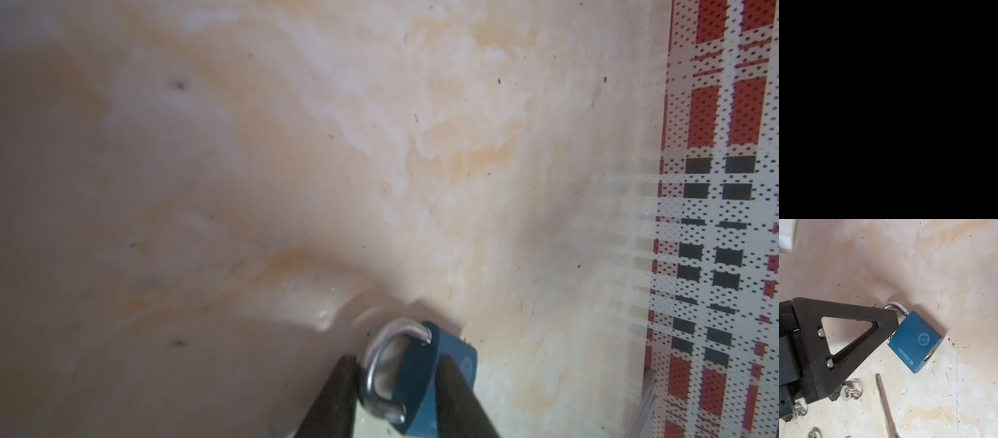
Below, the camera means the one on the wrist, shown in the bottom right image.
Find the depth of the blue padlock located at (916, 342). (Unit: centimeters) 19.4 centimeters
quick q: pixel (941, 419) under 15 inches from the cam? yes
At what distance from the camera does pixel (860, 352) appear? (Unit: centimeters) 18.8 centimeters
